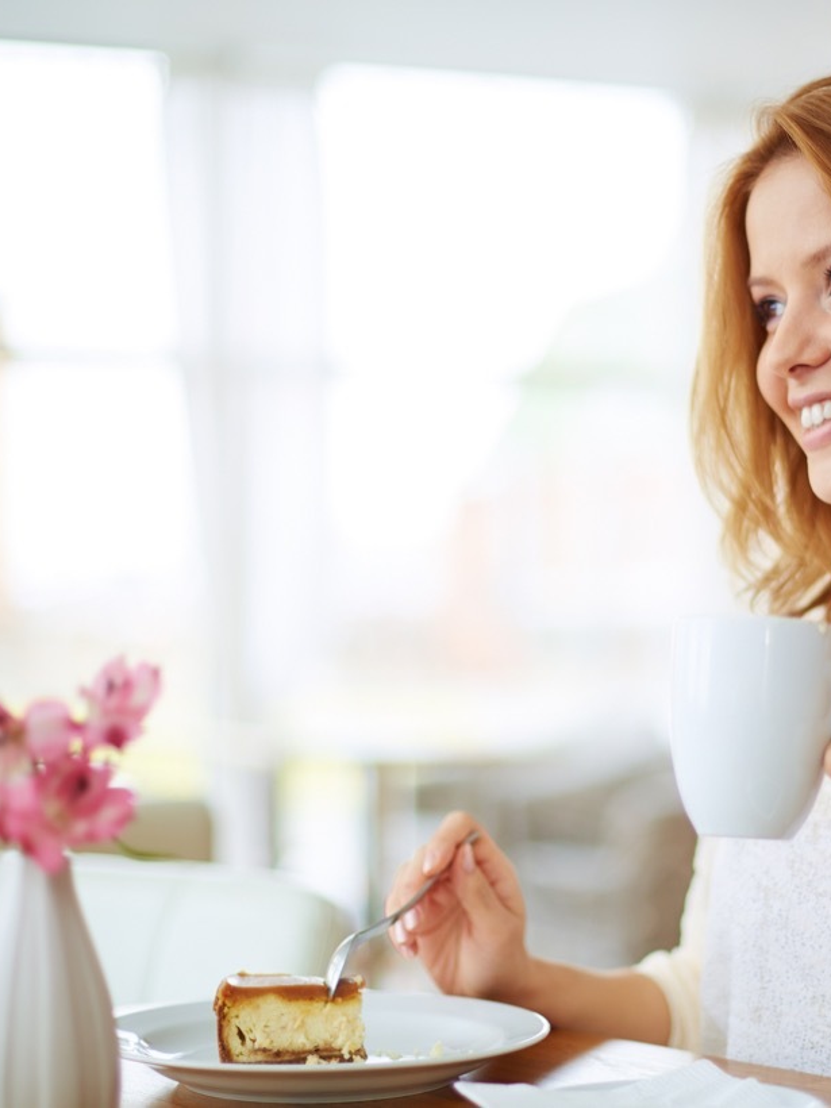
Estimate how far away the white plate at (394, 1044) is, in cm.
106.3
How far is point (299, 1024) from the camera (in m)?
1.007
